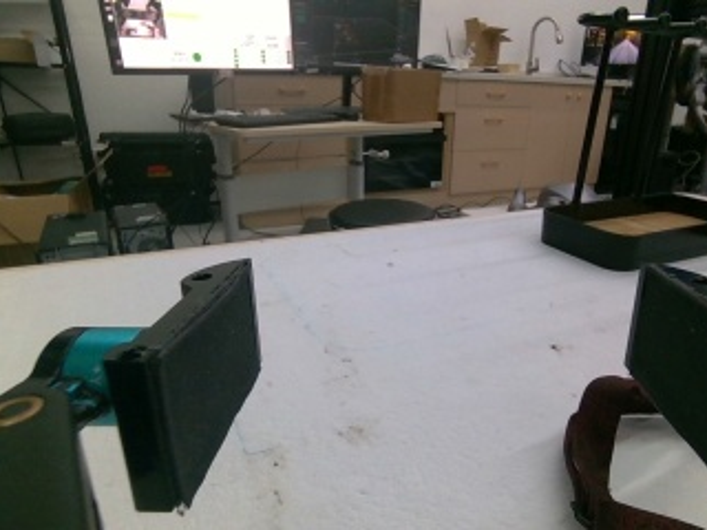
Question: Given the tray at (637, 241) and the spot at pixel (294, 40), return the one closer to the camera.
Answer: The tray at (637, 241)

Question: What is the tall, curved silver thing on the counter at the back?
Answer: It is a tap, also called a faucet.

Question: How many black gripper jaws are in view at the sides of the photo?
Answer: Two

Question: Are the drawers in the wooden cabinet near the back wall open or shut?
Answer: Shut

